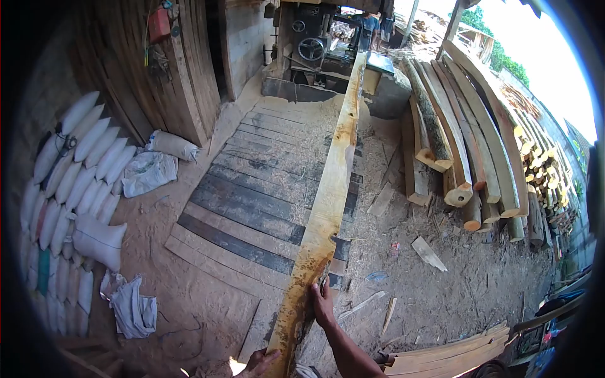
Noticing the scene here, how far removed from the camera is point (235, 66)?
1897 mm

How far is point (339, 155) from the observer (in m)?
0.904

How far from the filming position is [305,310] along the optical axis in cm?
52.0

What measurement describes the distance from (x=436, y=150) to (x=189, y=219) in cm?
206.4

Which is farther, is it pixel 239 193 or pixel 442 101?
pixel 442 101

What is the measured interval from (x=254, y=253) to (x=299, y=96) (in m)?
1.972

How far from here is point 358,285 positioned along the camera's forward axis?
1339mm

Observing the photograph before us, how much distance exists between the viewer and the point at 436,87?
204.8 cm

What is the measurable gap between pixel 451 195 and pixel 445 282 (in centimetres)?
77.2

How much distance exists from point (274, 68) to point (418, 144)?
6.272 ft

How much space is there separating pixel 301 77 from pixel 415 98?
1.485 meters

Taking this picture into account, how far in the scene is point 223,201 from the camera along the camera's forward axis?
1597 mm

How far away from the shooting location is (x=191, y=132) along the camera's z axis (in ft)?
5.324

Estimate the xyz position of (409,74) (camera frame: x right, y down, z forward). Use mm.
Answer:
(1565, -1740, 2257)

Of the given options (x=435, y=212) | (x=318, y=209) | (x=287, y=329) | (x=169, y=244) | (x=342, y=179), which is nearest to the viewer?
(x=287, y=329)

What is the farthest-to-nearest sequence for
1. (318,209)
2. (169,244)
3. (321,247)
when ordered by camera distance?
(169,244) > (318,209) > (321,247)

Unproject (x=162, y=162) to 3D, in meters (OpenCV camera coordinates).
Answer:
(-1.470, -0.268, 1.574)

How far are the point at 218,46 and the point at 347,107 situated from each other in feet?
5.372

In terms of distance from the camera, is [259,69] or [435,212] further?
[259,69]

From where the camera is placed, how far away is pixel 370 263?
145.8 centimetres

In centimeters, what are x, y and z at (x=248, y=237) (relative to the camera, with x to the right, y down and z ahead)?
(-45.4, 37.9, 144.5)

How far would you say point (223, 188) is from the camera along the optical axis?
1.645m
